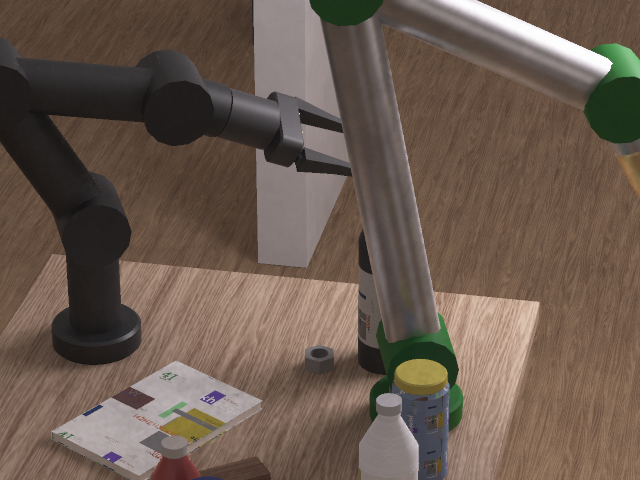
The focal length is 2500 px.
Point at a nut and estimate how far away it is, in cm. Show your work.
Location: (319, 359)
Endpoints: (305, 360), (333, 360)
Span in pixels = 333 − 305 = 28 px
Real span ≈ 3.7 cm
Depth = focal length × real span / span in pixels = 2500 × 3.7 / 28 = 330.4 cm
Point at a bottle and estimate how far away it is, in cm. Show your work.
Location: (388, 444)
Endpoints: (364, 436), (413, 436)
Span in pixels = 413 − 364 = 49 px
Real span ≈ 5.7 cm
Depth = focal length × real span / span in pixels = 2500 × 5.7 / 49 = 290.8 cm
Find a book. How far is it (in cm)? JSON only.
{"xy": [155, 416], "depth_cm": 322.8}
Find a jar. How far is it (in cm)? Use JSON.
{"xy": [426, 413], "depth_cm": 304.7}
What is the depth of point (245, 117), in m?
3.263
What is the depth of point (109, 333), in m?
3.370
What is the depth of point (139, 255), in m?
5.106
